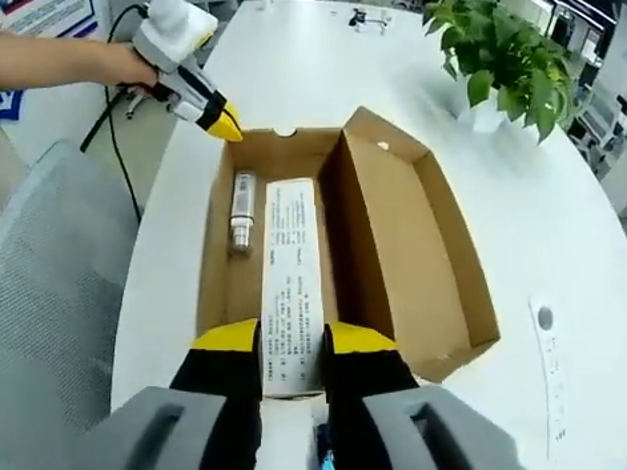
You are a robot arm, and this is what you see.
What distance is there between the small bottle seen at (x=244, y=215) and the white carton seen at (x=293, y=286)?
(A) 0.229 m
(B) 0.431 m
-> A
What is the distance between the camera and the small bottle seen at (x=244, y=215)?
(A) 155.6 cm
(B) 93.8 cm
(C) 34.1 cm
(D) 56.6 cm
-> C
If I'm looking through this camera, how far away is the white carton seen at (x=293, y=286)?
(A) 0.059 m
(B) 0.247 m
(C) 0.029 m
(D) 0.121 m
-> D
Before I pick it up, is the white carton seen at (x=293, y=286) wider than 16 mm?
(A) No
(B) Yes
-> B
